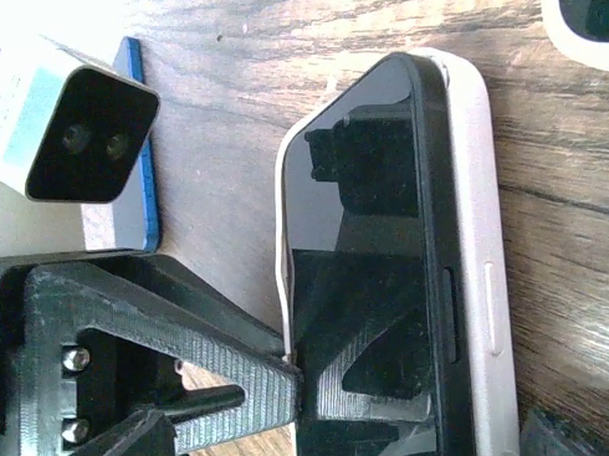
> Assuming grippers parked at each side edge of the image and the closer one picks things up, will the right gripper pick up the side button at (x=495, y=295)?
yes
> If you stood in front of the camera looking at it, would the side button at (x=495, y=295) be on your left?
yes
